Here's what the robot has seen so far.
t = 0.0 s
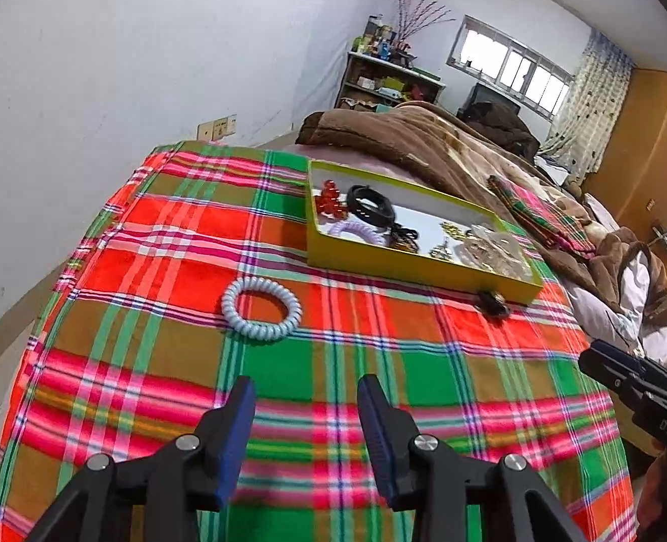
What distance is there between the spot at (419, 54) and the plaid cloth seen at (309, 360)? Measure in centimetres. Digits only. 274.0
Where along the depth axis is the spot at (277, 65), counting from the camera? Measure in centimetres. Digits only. 122.1
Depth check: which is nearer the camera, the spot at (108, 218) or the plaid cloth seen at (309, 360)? plaid cloth seen at (309, 360)
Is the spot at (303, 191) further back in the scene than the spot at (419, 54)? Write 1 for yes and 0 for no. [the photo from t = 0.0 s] 0
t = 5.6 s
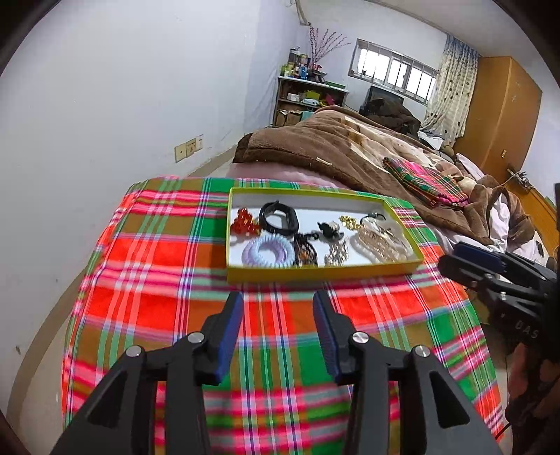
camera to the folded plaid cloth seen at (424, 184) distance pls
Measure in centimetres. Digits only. 59.1
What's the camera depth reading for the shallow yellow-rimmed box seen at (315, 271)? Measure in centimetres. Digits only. 23.1
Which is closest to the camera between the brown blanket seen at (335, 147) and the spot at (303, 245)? spot at (303, 245)
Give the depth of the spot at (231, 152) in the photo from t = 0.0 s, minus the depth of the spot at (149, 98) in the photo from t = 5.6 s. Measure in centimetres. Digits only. -26.6
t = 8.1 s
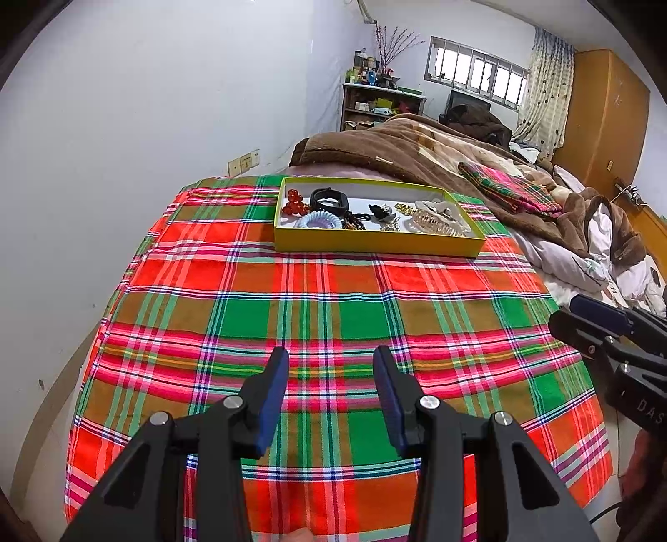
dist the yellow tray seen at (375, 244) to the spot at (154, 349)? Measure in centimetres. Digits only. 25.5
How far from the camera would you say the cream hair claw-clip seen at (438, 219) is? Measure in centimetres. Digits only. 31.3
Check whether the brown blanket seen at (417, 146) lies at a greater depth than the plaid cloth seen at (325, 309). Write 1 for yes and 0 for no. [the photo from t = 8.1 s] 1
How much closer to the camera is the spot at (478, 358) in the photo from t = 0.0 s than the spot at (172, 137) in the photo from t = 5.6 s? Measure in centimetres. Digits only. 66.8
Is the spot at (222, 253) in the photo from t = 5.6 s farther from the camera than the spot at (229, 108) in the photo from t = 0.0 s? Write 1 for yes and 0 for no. 0
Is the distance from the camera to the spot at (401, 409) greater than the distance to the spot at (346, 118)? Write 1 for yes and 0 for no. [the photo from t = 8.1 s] 0
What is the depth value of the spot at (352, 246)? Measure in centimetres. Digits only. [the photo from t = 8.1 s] 28.9
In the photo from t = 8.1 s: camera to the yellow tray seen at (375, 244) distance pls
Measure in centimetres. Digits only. 28.8
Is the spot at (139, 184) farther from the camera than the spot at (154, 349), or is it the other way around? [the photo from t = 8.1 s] spot at (139, 184)
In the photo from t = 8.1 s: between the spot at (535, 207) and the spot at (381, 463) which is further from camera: spot at (535, 207)
